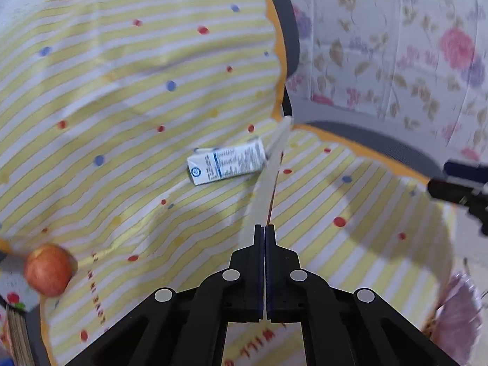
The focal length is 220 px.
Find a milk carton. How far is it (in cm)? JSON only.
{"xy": [227, 165], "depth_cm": 30.3}
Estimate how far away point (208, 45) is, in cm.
26.0
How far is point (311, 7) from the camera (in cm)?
44.3
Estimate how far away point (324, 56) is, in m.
0.521
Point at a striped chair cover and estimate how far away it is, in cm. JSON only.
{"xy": [120, 87], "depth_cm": 19.6}
